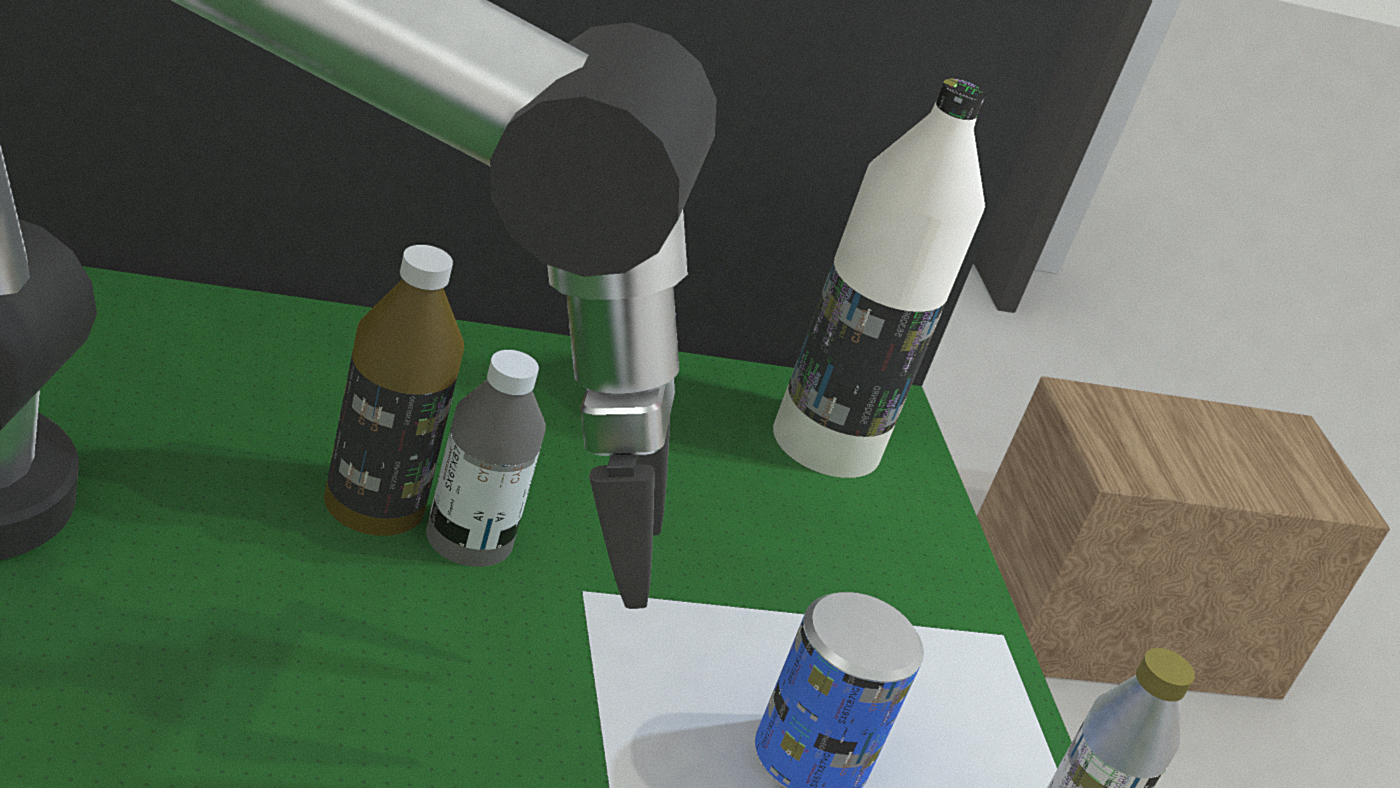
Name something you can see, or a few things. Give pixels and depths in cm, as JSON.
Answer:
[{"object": "can", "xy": [838, 692], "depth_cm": 102.8}]

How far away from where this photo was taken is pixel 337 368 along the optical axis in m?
1.304

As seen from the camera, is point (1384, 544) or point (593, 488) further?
point (1384, 544)

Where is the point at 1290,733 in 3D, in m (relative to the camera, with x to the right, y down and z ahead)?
(0.909, 0.523, 2.749)

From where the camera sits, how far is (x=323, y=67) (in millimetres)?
882

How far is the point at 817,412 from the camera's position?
1340 millimetres

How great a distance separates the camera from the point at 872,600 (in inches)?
42.21

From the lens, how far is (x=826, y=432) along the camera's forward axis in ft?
4.409

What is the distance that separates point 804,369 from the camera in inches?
52.86

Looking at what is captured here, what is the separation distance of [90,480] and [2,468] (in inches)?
3.56

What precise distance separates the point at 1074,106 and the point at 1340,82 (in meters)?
2.380

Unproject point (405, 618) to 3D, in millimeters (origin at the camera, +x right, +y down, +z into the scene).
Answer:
(-183, 140, 1112)

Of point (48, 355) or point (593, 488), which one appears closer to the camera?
point (593, 488)

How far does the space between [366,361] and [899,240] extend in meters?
0.387

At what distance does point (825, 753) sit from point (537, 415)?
0.277 meters

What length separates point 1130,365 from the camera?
3.576m

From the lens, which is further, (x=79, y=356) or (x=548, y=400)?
(x=548, y=400)

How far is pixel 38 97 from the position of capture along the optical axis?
4.144ft
